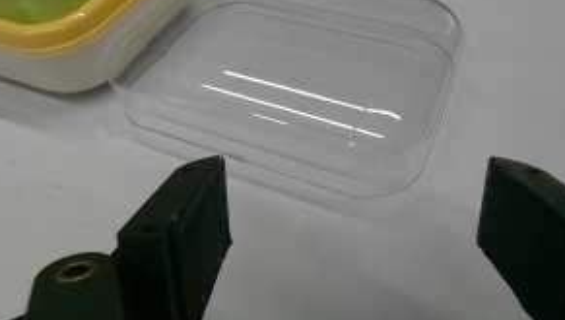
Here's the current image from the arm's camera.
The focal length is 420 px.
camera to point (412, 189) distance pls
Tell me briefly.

Somewhere near 14.4cm.

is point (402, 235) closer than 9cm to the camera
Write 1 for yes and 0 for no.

0

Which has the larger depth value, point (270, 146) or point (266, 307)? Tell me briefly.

It's point (270, 146).

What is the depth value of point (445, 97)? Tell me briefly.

17.0cm or so.

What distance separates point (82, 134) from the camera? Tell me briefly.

The camera is 17.9cm from point (82, 134).

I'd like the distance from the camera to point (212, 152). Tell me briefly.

About 16.5cm.

